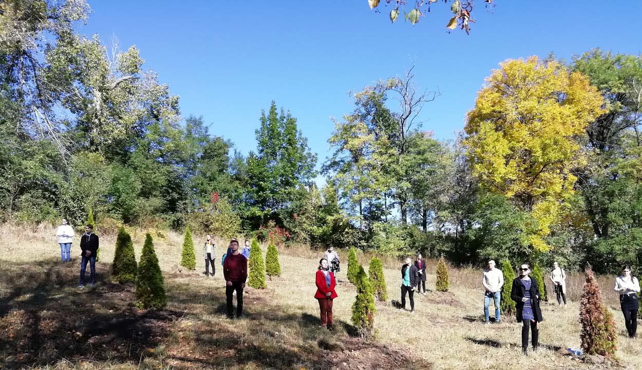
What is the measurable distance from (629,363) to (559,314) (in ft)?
18.1

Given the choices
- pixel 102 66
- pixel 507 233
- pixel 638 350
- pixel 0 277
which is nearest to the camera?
pixel 638 350

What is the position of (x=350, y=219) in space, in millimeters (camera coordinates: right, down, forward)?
(2536, 3030, 31062)

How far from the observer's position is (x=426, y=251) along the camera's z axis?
3089 centimetres

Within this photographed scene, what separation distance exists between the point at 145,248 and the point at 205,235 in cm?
2100

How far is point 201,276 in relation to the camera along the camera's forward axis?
14219 millimetres

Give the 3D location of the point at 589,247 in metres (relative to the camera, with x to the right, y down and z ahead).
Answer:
(19.71, 4.62, 26.11)

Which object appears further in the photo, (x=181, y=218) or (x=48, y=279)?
(x=181, y=218)

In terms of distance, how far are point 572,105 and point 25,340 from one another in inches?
1183

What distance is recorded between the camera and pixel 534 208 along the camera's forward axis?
23172 millimetres

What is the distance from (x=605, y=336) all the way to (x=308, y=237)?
28070mm

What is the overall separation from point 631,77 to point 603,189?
30.4 ft

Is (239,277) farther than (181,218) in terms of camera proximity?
No

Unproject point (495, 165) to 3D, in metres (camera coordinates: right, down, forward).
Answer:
(11.41, -1.26, 23.25)

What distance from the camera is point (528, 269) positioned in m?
7.08

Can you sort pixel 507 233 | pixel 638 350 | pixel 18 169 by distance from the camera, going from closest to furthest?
pixel 638 350 < pixel 18 169 < pixel 507 233

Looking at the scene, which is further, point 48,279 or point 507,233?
point 507,233

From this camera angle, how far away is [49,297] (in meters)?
8.46

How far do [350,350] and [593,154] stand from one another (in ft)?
87.4

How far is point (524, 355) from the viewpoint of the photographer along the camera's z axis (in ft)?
22.2

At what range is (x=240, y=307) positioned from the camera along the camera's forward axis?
831 cm

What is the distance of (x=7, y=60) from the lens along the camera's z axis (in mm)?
20797

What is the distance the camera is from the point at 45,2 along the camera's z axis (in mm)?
18516
